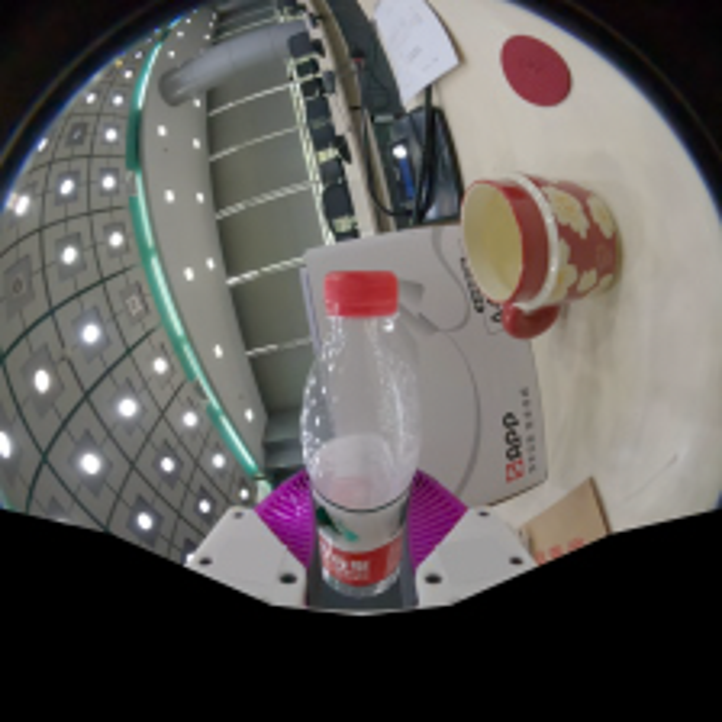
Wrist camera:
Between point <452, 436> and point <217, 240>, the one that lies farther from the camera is point <217, 240>.
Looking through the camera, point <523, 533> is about thirty centimetres away.
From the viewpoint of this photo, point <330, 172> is three hundred ninety-seven centimetres away.
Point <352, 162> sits one hundred thirty-eight centimetres from the camera.
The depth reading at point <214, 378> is three hundred fifty-two centimetres.
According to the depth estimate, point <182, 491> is two hundred nineteen centimetres from the camera.
